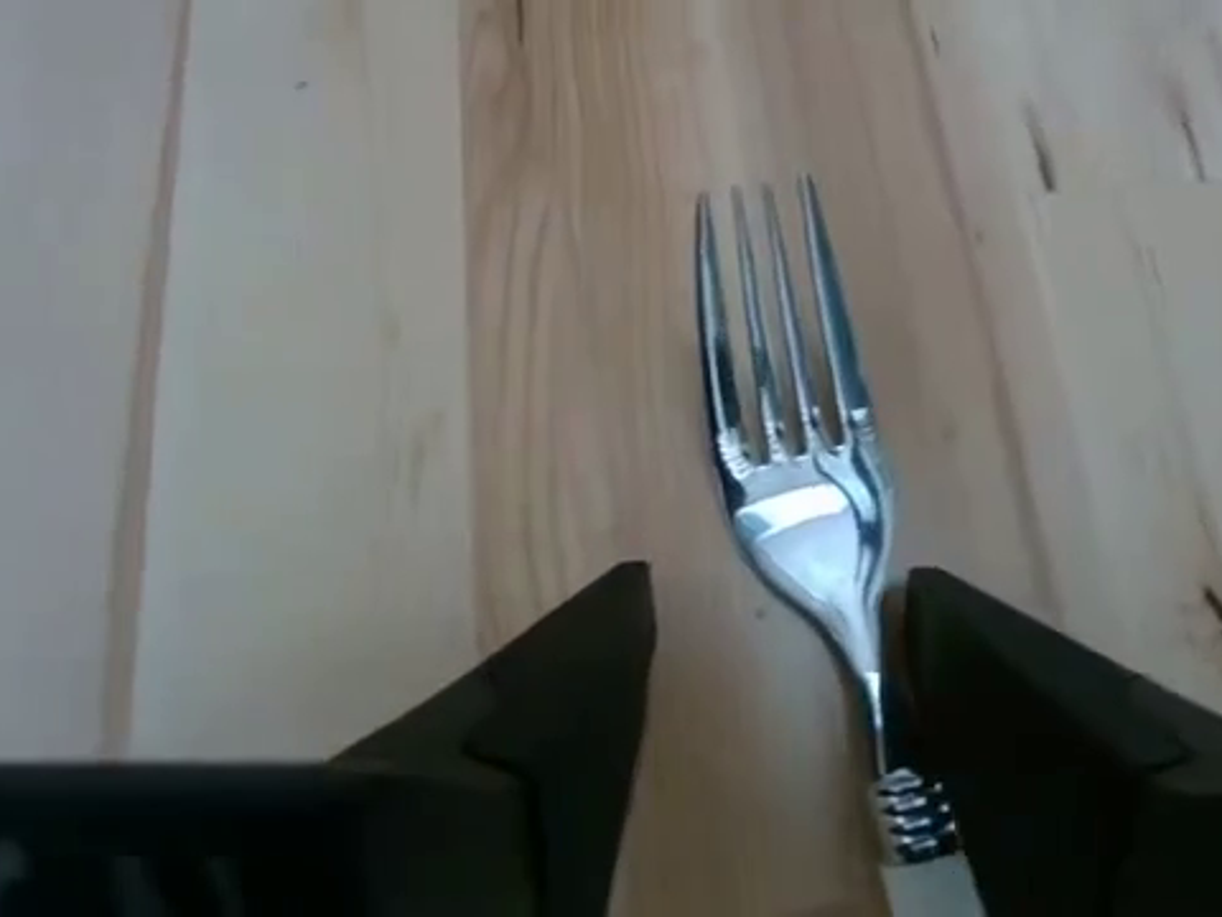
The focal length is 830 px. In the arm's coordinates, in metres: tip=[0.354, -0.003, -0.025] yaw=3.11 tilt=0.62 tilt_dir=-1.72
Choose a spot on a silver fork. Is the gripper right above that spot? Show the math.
Silver fork: at (805, 523)
Going straight down, the gripper lands at: (781, 601)
Gap right in the picture ≈ 0.003 m
Gap up in the picture ≈ 0.009 m
Picture right, in the arm's axes = (cos(yaw), sin(yaw)) = (cos(3.11), sin(3.11)) = (-1.000, 0.032)
Picture up, in the arm's axes = (-sin(yaw), cos(yaw)) = (-0.032, -1.000)
Move = gap right × picture right + gap up × picture up = 0.003 × (-1.000, 0.032) + 0.009 × (-0.032, -1.000) = (-0.003, -0.009) m
Target = tip + move = (0.354, -0.003) + (-0.003, -0.009) = (0.351, -0.012) m
Distance to move = √((-0.003)² + (-0.009)²) = 0.009 m
Lined up (within 0.02 m)? 0.009 < 0.02, so yes
